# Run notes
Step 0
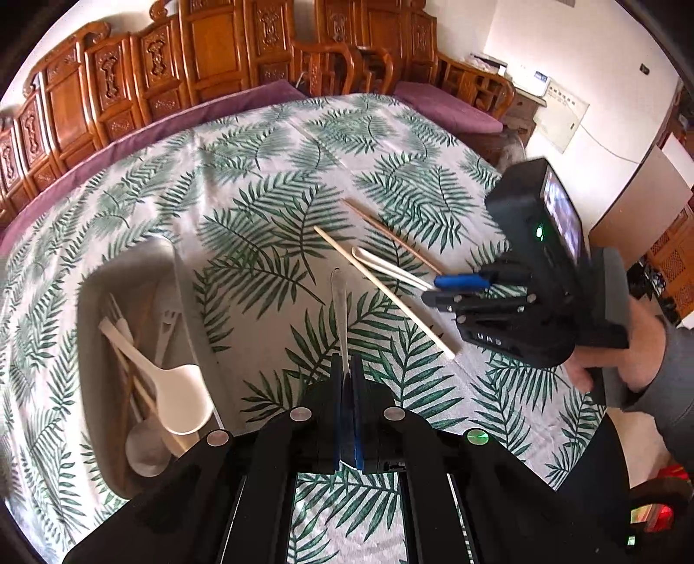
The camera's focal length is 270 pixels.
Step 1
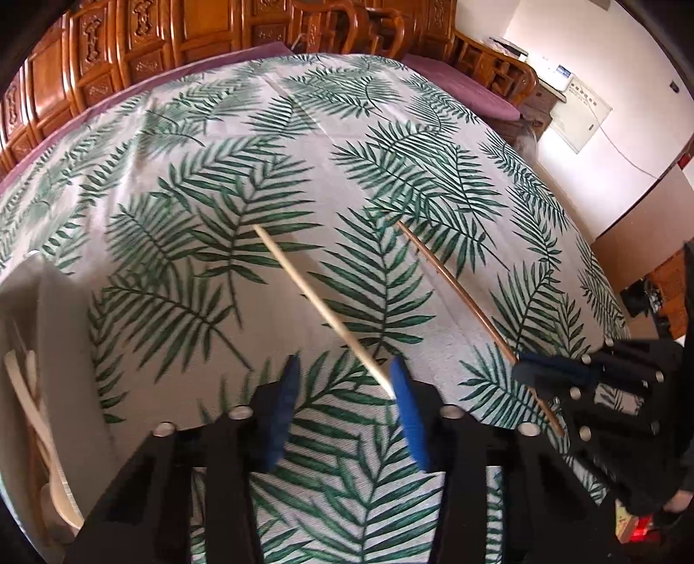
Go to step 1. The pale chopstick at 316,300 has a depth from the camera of 15.3 cm.
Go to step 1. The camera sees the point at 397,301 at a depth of 16.4 cm.
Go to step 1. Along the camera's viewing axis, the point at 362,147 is 22.7 cm out.
